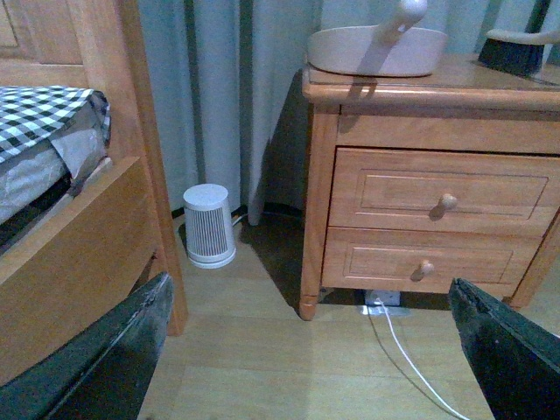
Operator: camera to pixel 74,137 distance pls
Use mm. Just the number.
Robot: 402
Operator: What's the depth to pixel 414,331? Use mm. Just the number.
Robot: 742
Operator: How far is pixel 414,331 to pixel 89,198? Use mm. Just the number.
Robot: 668
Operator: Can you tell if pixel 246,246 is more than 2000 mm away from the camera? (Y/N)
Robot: N
